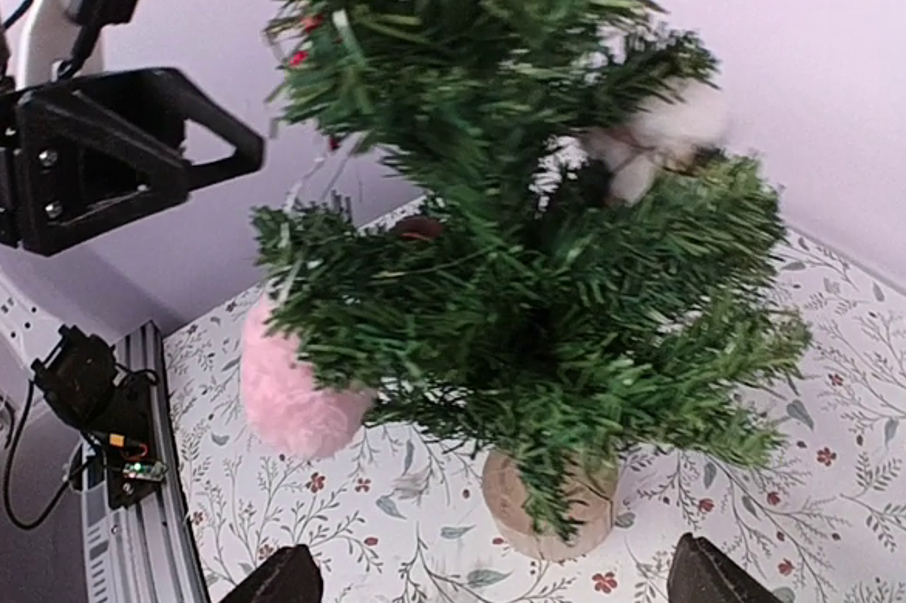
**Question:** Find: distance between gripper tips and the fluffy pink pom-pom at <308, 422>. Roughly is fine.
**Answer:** 9 cm.

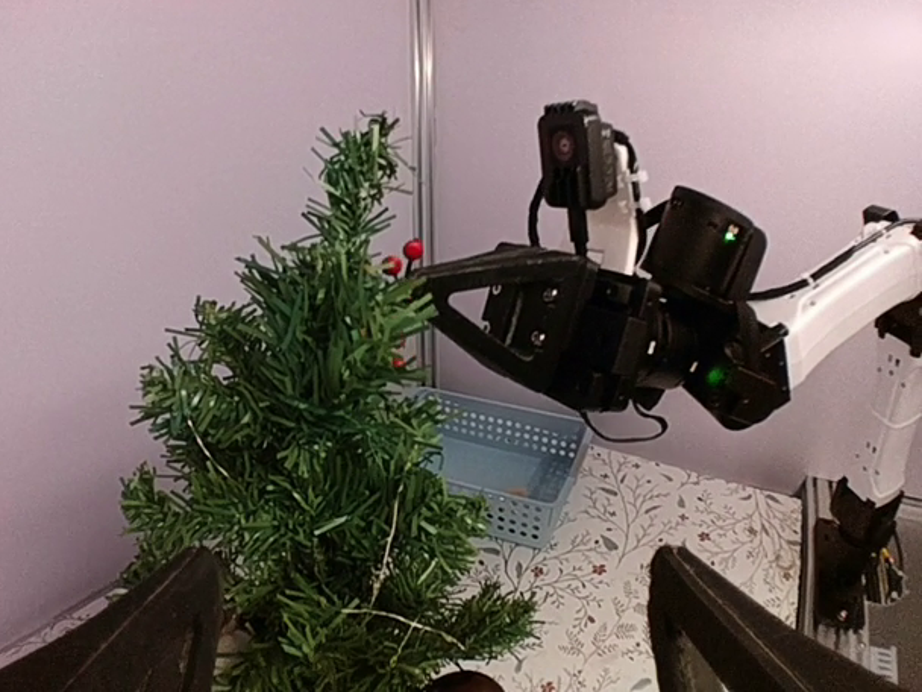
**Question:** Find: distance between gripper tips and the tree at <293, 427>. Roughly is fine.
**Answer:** 9 cm.

